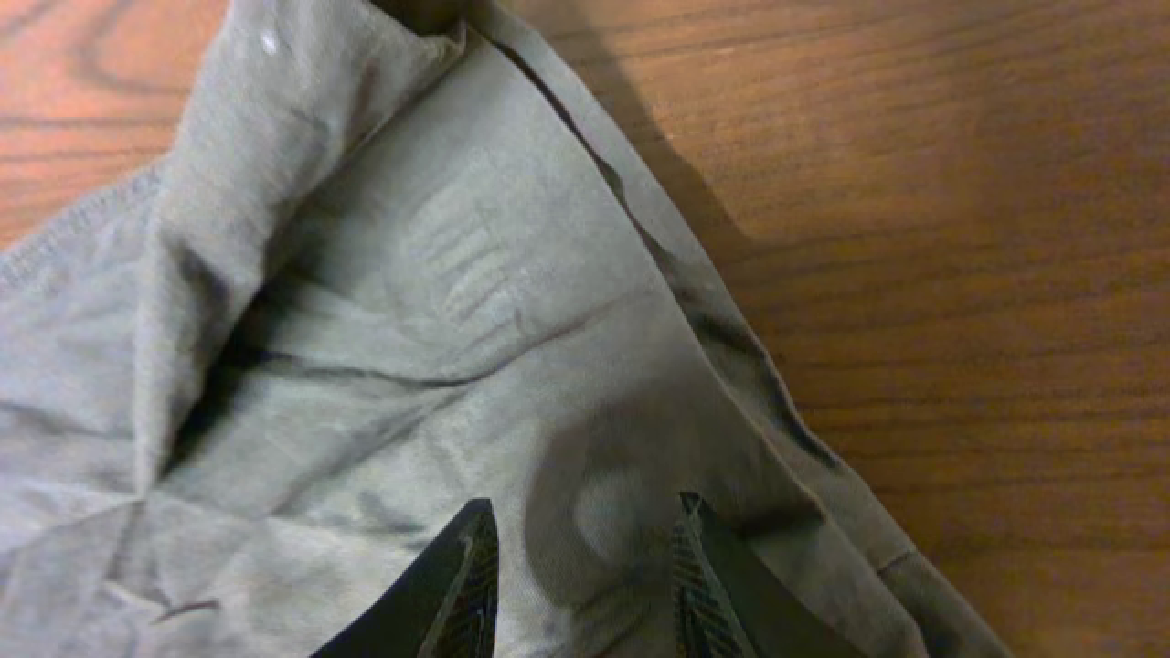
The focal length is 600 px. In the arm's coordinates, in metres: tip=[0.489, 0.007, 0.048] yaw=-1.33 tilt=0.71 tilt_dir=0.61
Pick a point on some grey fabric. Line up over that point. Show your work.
Grey fabric: pixel (379, 318)
Where the gripper would land: (643, 517)
Gap right in the image ≈ -0.081 m
Gap up in the image ≈ 0.055 m
Image right, in the arm's axes = (cos(yaw), sin(yaw)) = (cos(-1.33), sin(-1.33)) = (0.238, -0.971)
Image up, in the arm's axes = (-sin(yaw), cos(yaw)) = (0.971, 0.238)
Move = gap right × image right + gap up × image up = -0.081 × (0.238, -0.971) + 0.055 × (0.971, 0.238) = (0.034, 0.092) m
Goal = tip + move = (0.489, 0.007) + (0.034, 0.092) = (0.523, 0.099) m
Distance to move = √(0.034² + 0.092²) = 0.098 m
Lined up before the move (within 0.02 m)? 0.098 ≥ 0.02, so no
